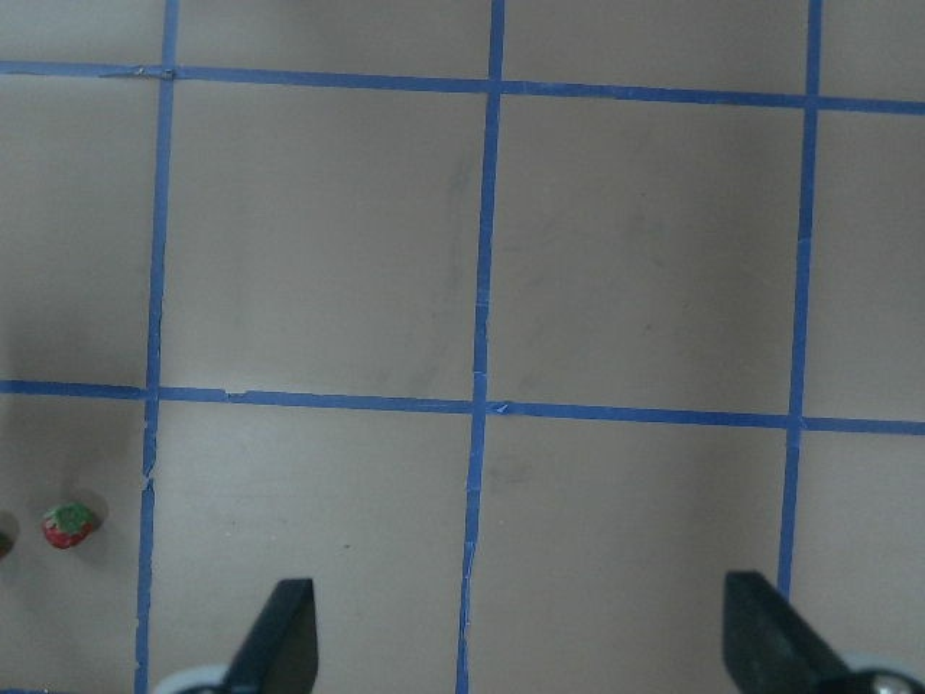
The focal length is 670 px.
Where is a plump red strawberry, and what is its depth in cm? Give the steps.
Location: (68, 524)
Edge pixels: (63, 506), (76, 545)
Span in pixels = √((76 − 63)² + (545 − 506)²) = 41 px
Actual span ≈ 2.9 cm
Depth = focal length × actual span ÷ span in pixels = 670 × 2.9 ÷ 41 = 47.4 cm
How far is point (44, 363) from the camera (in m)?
0.500
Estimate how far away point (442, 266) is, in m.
0.500
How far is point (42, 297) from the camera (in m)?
0.499
